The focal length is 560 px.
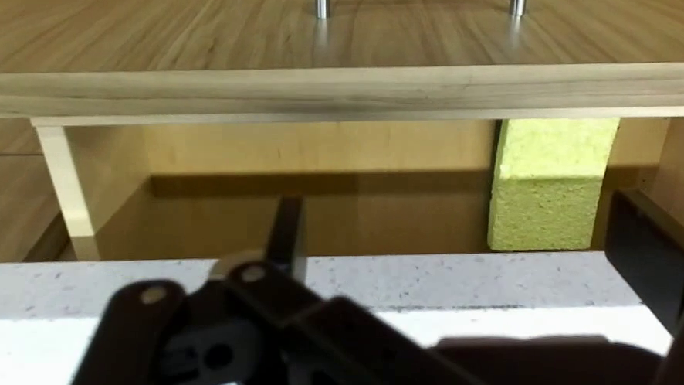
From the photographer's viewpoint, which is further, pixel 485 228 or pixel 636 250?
pixel 485 228

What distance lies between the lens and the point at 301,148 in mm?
369

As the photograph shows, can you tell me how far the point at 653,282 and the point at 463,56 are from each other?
0.130 m

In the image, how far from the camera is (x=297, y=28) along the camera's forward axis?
0.274m

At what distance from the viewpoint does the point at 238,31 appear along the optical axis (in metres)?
0.270

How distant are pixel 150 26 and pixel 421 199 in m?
0.205

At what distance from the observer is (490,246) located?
38.8cm

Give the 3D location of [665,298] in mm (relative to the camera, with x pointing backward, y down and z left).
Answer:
(-131, 24, -75)

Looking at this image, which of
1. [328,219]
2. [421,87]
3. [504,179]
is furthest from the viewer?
[328,219]

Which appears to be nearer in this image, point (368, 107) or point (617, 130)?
point (368, 107)

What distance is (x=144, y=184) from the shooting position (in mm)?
368

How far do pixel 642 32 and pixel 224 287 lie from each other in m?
0.240

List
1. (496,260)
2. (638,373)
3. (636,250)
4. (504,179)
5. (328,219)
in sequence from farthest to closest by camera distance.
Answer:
(328,219)
(504,179)
(496,260)
(636,250)
(638,373)

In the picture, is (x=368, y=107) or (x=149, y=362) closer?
(x=149, y=362)

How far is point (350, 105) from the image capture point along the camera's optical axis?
0.236m

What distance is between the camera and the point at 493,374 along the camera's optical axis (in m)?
0.088

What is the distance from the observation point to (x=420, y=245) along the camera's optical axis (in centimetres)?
40.8

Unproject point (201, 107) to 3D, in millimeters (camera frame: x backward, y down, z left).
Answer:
(-236, -36, 59)

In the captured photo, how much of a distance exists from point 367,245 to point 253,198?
8.8cm

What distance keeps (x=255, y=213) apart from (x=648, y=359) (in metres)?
0.322

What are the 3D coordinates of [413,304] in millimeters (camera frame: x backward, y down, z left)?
(-241, 47, -30)

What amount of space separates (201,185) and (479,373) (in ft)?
1.047

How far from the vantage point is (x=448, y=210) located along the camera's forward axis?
1.290 ft
